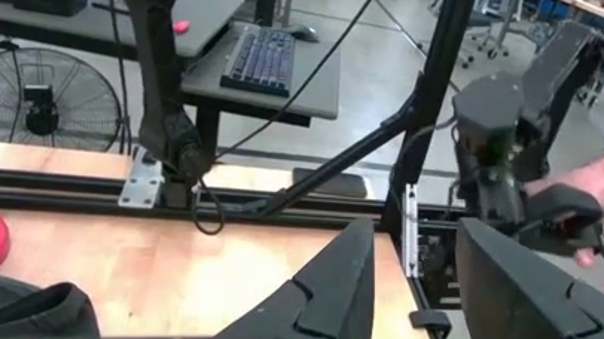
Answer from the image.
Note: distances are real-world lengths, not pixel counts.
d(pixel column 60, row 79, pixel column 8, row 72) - 165 mm.
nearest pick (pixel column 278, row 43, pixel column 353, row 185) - Pixel column 353, row 185.
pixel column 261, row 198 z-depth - 846 mm.
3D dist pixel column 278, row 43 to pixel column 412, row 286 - 882 mm.
